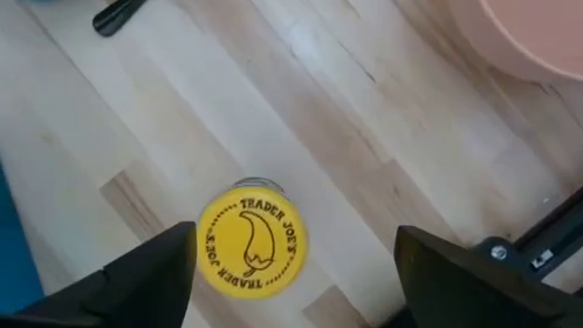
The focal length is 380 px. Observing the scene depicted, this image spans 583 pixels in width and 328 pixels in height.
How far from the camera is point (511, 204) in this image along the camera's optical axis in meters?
0.277

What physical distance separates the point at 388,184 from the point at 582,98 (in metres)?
0.149

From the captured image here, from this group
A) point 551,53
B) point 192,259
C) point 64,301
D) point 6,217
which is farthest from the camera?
point 551,53

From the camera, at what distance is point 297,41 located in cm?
26.9

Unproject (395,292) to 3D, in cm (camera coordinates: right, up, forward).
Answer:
(7.2, -9.0, 27.0)

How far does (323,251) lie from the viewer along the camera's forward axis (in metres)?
0.267

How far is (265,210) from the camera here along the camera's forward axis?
0.518 ft

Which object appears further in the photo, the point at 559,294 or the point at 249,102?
the point at 249,102

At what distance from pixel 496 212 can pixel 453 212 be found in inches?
1.20

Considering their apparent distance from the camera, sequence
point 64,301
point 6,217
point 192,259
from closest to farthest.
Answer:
point 64,301, point 192,259, point 6,217

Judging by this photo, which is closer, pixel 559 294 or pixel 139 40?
pixel 559 294

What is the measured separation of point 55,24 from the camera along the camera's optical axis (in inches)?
10.09

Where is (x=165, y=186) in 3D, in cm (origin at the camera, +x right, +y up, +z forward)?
(-8.8, -1.6, 26.0)

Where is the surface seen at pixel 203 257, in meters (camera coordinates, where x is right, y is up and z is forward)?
(-0.037, -0.039, 0.155)

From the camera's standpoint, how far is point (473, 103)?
0.277m

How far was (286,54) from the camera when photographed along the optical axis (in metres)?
0.268

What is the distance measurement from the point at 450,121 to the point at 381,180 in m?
0.064

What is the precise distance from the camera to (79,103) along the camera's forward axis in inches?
10.11

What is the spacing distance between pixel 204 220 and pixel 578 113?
27.5 centimetres

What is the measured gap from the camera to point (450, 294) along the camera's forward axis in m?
0.081

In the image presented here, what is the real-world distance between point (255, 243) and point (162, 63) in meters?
0.165

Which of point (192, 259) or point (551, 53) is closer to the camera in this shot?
point (192, 259)

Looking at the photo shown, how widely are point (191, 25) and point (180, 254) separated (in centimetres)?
21.5
